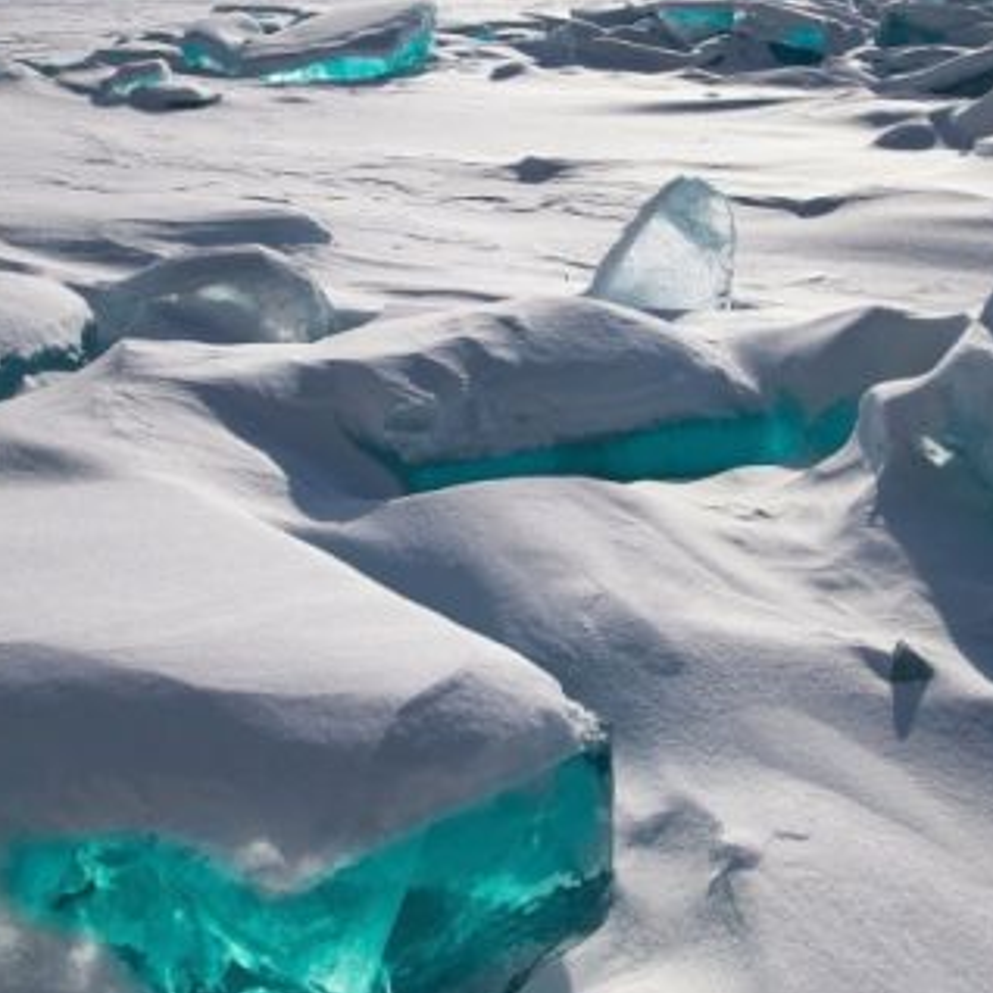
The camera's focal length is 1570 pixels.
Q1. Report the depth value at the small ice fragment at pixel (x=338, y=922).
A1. Depth: 1.37 metres.

